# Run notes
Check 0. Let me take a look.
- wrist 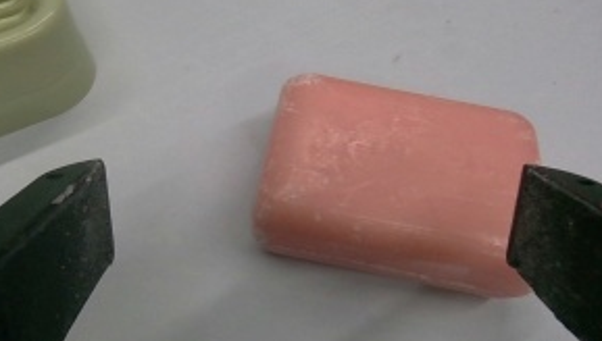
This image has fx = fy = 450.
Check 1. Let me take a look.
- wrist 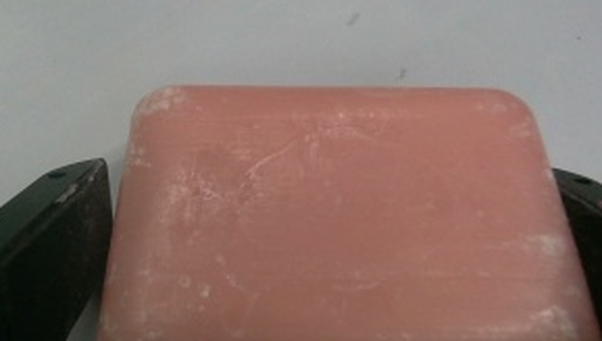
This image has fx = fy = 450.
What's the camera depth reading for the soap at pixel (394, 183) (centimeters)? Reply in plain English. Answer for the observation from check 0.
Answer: The distance between the lens and the soap at pixel (394, 183) is 12.1cm.
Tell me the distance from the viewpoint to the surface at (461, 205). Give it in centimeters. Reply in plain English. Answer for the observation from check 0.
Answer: The camera depth at the surface at (461, 205) is 12.1cm.
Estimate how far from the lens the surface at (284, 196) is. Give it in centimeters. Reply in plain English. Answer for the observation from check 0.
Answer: The depth of the surface at (284, 196) is 11.6cm.
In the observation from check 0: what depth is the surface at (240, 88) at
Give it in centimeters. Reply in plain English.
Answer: In camera coordinates, the surface at (240, 88) has a depth of 16.6cm.
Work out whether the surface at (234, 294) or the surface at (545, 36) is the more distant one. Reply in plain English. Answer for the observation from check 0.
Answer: In terms of distance to the camera, between the surface at (234, 294) and the surface at (545, 36) the larger belongs to the surface at (545, 36).
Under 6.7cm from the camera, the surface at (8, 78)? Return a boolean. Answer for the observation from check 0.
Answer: False
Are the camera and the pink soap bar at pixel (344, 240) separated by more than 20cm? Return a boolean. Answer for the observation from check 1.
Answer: False
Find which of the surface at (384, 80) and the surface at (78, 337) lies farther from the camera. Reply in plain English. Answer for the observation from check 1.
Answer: Of the surface at (384, 80) and the surface at (78, 337), the one sitting further away is the surface at (384, 80).
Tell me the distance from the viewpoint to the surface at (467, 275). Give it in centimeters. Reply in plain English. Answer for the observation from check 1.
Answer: The estimated depth of the surface at (467, 275) from the camera is 6.7cm.
